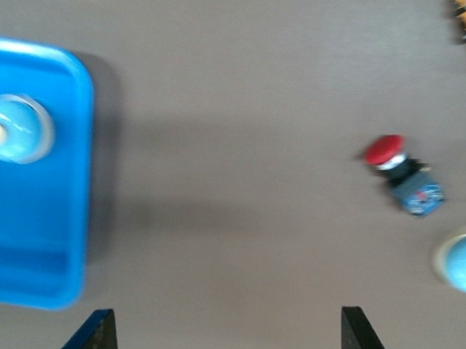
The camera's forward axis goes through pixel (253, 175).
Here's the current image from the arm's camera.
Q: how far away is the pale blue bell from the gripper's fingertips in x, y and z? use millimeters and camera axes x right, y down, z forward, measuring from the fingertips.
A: (-206, -103, 177)
